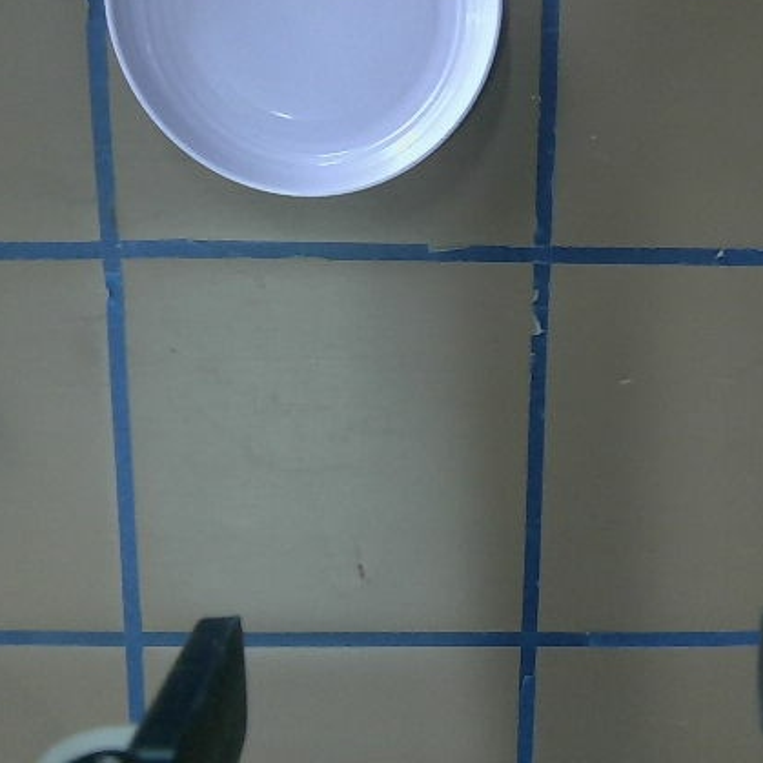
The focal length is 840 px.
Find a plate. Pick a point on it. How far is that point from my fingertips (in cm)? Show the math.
Where the fingertips would meet: pixel (496, 632), depth ~ 16.0 cm
Plate: pixel (306, 33), depth ~ 45.3 cm
Forward = object depth - fingertip depth = 45.3 - 16.0 = 29.3 cm
Right of the fingertips ~ -7.9 cm
Down from the fingertips ~ -21.6 cm
Total distance = sqrt(forward**2 + right**2 + down**2) = sqrt(29.3**2 + (-7.9)**2 + (-21.6)**2) = 37.2 cm
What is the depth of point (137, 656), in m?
0.52
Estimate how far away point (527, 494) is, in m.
0.51
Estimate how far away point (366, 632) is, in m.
0.52
